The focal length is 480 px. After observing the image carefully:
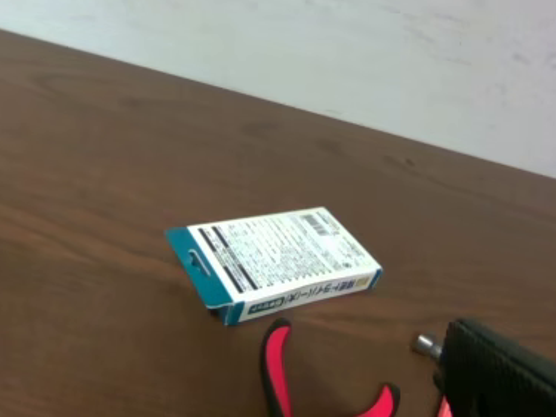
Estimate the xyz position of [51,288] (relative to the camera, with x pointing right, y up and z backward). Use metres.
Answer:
(-0.143, -0.051, -0.288)

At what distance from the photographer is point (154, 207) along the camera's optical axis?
15.06 inches

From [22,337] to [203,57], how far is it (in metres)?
0.404

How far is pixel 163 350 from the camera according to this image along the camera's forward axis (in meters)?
0.283

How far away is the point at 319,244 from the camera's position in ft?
1.225

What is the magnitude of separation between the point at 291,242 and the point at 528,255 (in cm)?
26.0

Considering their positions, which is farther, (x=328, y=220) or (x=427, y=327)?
(x=328, y=220)

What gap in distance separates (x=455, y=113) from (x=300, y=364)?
42.0 centimetres

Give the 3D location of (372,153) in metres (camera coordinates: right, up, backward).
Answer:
(0.107, 0.064, -0.574)

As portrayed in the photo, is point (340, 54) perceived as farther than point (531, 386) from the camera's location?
Yes

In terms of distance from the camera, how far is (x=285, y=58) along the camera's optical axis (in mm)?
568

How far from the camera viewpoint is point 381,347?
0.343 meters

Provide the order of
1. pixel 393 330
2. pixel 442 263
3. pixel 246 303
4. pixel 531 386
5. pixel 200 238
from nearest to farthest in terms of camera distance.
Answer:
pixel 531 386 < pixel 246 303 < pixel 200 238 < pixel 393 330 < pixel 442 263

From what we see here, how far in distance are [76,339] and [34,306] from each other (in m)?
0.035

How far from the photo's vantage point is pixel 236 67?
57.4 cm

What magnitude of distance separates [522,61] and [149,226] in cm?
46.3

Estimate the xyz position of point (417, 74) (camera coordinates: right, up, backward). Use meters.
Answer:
(0.160, 0.156, -0.582)

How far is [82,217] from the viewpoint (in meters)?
0.347

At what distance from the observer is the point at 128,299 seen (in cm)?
30.3

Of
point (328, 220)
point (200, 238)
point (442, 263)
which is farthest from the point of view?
point (442, 263)

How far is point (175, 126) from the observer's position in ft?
1.611

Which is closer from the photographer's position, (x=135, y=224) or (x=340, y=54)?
(x=135, y=224)

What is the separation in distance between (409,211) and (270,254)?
0.202 meters
